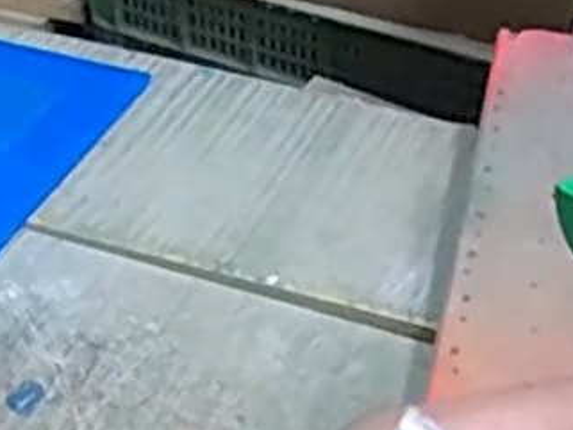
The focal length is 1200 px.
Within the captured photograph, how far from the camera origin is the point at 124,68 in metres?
0.783

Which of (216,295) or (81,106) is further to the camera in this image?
(81,106)

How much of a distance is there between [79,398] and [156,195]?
0.483 feet

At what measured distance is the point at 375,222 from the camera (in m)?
0.664

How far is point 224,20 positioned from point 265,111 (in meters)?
0.774

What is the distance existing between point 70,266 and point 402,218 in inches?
7.17

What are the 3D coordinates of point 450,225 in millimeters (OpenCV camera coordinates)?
(89, 6, 646)

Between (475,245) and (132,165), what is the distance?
213 millimetres

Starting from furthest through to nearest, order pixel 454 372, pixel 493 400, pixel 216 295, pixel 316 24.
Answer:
pixel 316 24, pixel 216 295, pixel 454 372, pixel 493 400

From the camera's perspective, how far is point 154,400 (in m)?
0.573

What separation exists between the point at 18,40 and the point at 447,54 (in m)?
0.687

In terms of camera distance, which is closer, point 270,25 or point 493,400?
point 493,400

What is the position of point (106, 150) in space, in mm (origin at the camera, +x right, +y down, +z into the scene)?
(-107, -38, 715)

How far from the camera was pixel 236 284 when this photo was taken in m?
0.631

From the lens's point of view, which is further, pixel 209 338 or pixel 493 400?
pixel 209 338

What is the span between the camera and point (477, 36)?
135.4cm

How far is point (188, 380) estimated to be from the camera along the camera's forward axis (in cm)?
58.4

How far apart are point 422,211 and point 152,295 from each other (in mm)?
157

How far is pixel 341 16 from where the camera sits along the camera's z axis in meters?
1.402

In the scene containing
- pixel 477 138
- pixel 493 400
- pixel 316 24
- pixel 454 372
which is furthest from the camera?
pixel 316 24

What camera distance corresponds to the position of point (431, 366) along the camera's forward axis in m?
0.569

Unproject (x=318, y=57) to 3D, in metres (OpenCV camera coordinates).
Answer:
(0.039, -0.193, 1.468)

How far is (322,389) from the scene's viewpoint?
0.578m
